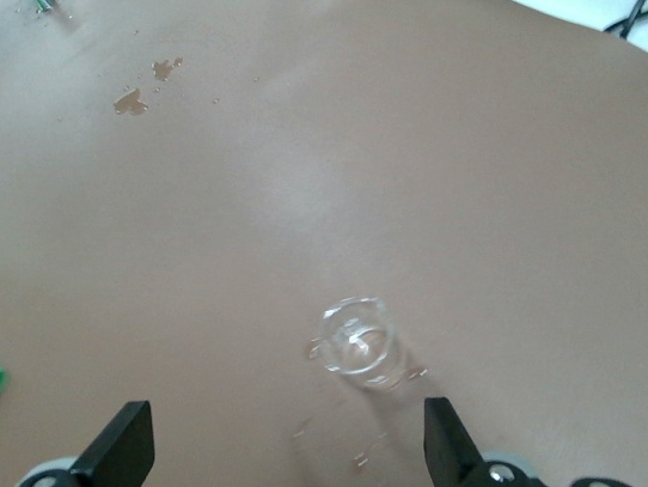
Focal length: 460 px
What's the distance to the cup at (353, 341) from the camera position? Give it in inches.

13.8 inches.

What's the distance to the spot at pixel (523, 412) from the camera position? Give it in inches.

11.3 inches.

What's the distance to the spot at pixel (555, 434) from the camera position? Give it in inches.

10.8 inches.

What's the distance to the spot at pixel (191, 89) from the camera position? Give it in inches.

23.5 inches.

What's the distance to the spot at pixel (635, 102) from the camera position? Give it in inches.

14.1 inches.

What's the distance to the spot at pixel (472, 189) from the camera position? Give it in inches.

14.8 inches.

